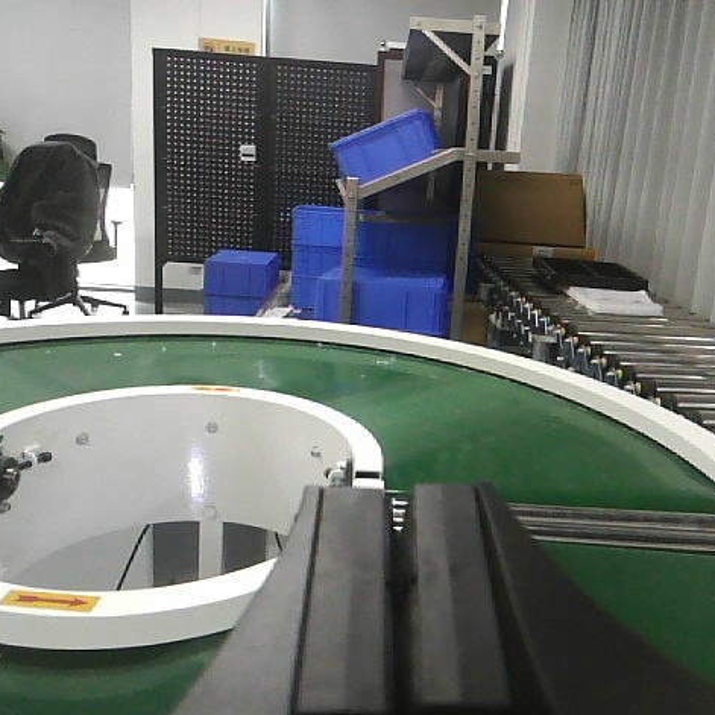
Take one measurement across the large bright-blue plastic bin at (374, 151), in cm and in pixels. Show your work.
Actual size: about 37.2 cm
Edge pixels: (338, 166), (434, 127)
Apparent size = sqrt((434 - 338)^2 + (166 - 127)^2) = 104 px
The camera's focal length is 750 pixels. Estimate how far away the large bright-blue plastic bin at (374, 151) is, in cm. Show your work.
Depth = focal length * actual size / apparent size = 750 * 37.2 / 104 = 268.3 cm
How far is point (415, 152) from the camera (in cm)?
268.5
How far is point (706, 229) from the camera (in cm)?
272.7
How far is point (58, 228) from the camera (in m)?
3.827
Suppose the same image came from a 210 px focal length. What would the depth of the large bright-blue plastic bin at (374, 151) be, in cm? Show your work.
Depth = focal length * actual size / apparent size = 210 * 37.2 / 104 = 75.1 cm
